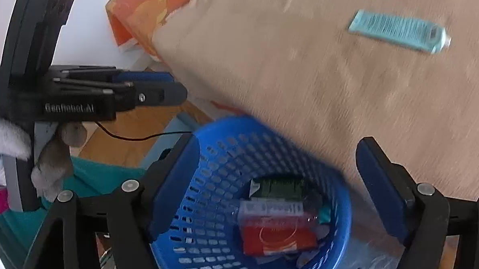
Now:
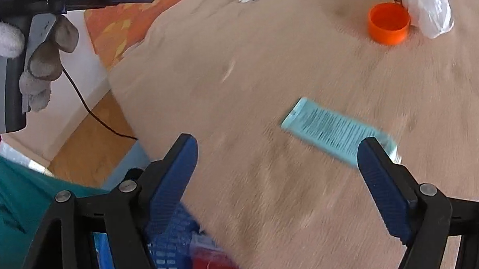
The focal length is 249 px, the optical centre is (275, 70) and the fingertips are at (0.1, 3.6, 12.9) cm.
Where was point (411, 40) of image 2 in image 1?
out of view
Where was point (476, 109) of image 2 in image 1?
out of view
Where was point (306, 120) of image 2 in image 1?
[368, 23]
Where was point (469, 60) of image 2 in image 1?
out of view
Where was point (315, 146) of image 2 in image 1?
[381, 39]
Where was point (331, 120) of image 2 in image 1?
[389, 20]
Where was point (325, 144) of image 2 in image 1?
[389, 35]
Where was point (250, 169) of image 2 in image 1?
[329, 69]
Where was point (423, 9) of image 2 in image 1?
out of view
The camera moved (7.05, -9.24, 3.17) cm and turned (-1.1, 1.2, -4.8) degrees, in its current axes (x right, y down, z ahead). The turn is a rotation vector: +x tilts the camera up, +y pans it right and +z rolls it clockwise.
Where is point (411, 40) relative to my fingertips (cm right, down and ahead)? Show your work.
In image 1: out of view, so can't triangulate
Estimated depth ≈ 24.8 cm
Right of the camera ≈ 15.2 cm
Down from the camera ≈ -3.3 cm
From the fingertips = (right, down, depth) - fingertips = (15.2, -3.3, 24.8) - (0.1, 3.6, 12.9) = (15.1, -6.9, 11.9) cm
Between the fingers? no
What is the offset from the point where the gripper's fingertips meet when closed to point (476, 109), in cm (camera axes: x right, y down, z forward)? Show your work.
In image 1: out of view, so can't triangulate
Estimated depth ≈ 18.4 cm
Right of the camera ≈ 19.8 cm
Down from the camera ≈ 3.9 cm
From the fingertips = (right, down, depth) - fingertips = (19.8, 3.9, 18.4) - (0.1, 3.6, 12.9) = (19.7, 0.3, 5.5) cm
Between the fingers? no
